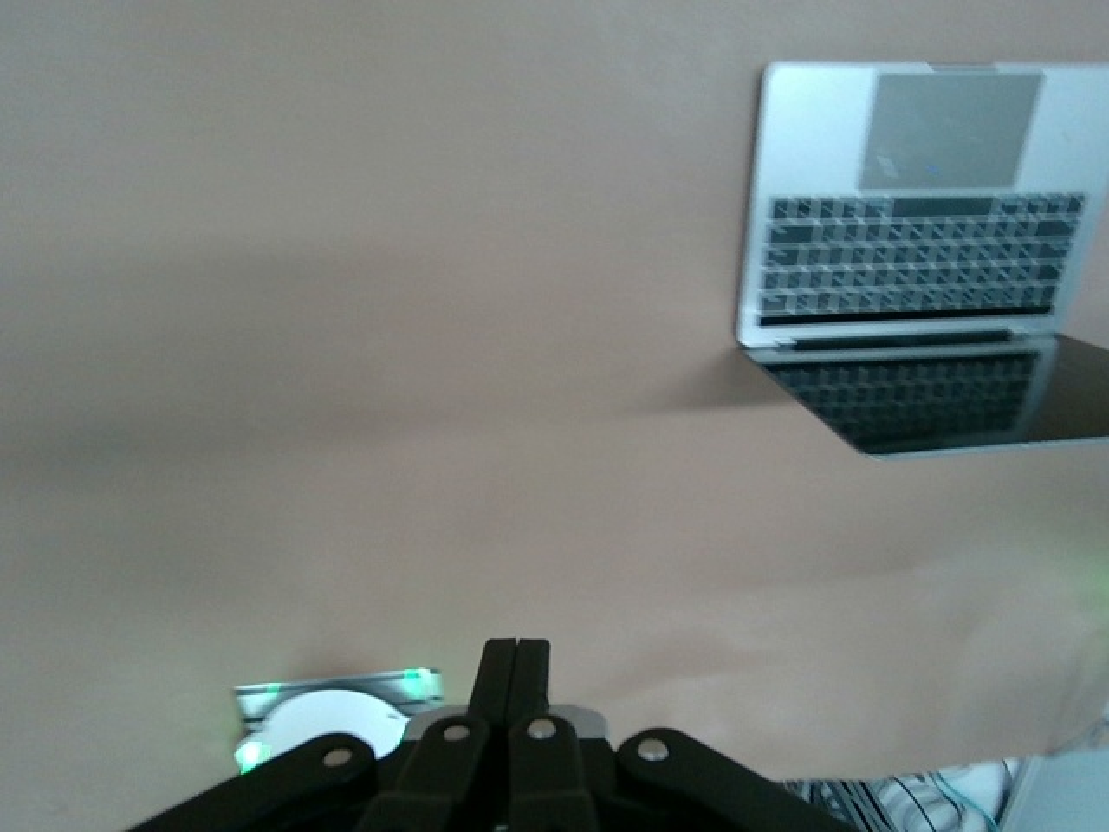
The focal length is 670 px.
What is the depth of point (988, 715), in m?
0.816
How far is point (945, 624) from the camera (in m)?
0.740
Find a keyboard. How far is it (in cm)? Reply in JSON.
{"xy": [884, 259], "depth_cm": 54.7}
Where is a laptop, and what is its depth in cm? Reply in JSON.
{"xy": [929, 198], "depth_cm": 53.1}
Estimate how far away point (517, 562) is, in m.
0.631
